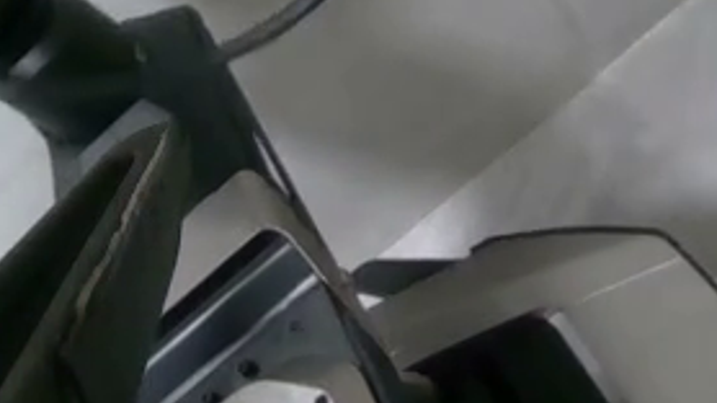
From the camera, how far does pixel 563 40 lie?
0.911m

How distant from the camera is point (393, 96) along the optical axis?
2.931 ft

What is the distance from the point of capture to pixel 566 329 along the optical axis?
1.859 feet

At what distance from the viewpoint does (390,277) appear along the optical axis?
67.6 centimetres

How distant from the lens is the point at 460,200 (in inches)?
40.10

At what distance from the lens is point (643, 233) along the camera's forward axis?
0.559 meters

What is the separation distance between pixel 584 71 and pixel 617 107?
6.1 centimetres

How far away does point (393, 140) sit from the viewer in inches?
36.69

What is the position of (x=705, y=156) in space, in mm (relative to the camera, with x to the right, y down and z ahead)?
(352, -46, 826)

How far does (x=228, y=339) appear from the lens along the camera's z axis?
0.443 m

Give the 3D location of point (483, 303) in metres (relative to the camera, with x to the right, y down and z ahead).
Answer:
(0.090, 0.073, 0.603)

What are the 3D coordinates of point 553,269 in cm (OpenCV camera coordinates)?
(13.7, 4.8, 58.6)

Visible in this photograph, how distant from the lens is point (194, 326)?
1.470ft

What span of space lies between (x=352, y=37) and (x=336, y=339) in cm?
47.8

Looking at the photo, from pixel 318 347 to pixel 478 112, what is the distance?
0.574m
